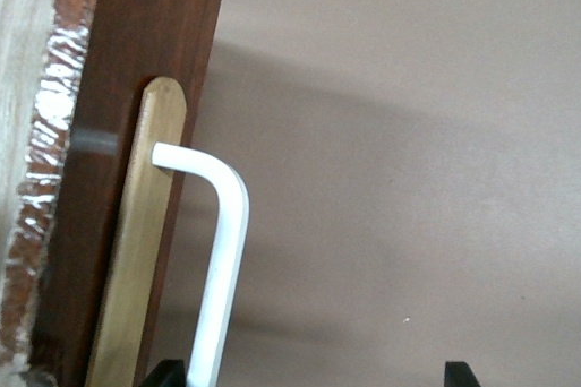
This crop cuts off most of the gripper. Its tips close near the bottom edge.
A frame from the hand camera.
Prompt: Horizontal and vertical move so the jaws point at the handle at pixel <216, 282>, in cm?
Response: left: 2.8cm, up: 4.5cm

